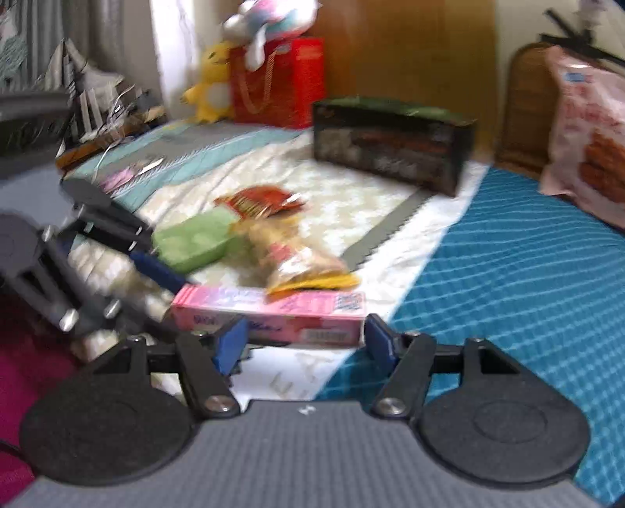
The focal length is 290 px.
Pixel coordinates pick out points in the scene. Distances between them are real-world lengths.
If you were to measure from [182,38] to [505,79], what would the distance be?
868mm

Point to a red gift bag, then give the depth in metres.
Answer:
(279, 82), 0.498 metres

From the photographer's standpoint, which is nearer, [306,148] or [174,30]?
[306,148]

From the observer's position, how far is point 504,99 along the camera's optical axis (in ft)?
1.11

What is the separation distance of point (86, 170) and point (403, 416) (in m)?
0.69

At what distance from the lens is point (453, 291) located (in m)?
0.17

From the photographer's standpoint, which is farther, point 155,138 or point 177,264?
point 155,138

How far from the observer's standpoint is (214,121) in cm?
65.2

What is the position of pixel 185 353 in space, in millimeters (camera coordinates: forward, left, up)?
(80, 36, -32)

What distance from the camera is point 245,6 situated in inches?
18.42

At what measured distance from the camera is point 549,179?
281 mm

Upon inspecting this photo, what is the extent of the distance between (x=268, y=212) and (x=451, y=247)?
0.16 metres

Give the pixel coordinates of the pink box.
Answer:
(270, 315)

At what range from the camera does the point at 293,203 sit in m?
0.27

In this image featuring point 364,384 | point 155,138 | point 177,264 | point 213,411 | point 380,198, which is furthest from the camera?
point 155,138

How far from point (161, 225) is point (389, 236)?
0.22m

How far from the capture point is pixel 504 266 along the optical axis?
0.18 m

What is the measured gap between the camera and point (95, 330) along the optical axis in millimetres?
106

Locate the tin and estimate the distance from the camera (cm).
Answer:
[393,143], 29.4 cm

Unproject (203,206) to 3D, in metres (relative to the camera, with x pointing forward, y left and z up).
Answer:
(0.288, 0.105, 0.044)
